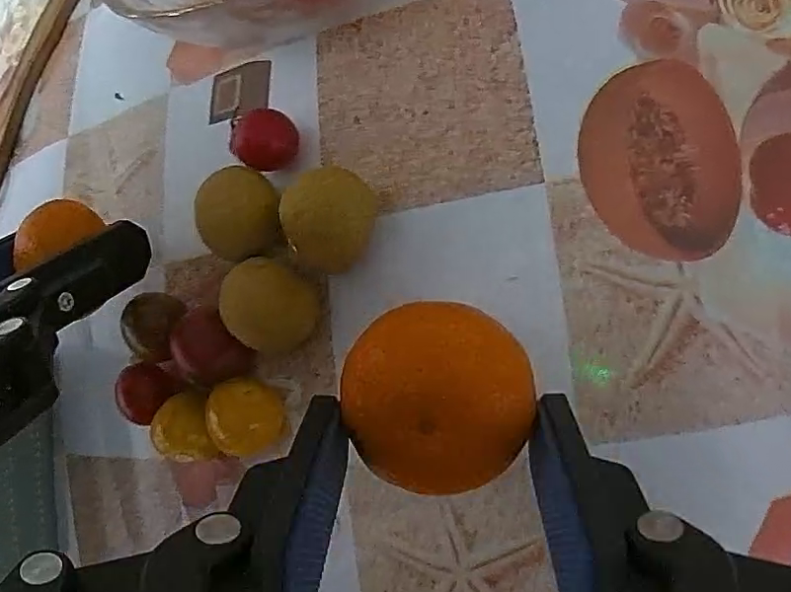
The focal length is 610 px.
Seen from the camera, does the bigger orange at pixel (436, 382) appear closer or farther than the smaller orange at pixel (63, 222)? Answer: closer
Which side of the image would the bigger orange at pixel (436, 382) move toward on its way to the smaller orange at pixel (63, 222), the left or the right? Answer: left
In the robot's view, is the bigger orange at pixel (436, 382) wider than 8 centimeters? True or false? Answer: false
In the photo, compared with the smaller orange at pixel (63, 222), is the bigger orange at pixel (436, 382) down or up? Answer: down
